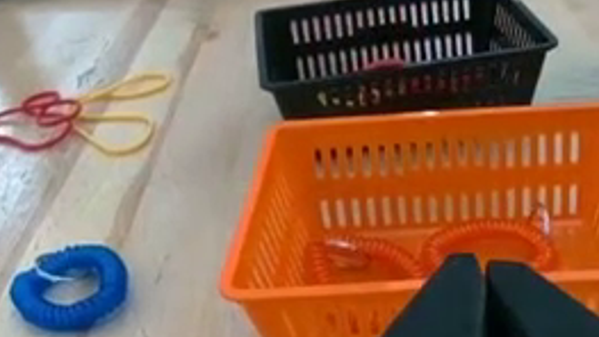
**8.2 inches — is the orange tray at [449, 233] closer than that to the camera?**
nope

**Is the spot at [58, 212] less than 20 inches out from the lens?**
yep

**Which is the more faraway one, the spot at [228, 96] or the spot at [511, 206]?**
the spot at [228, 96]

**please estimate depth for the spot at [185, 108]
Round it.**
~19 inches

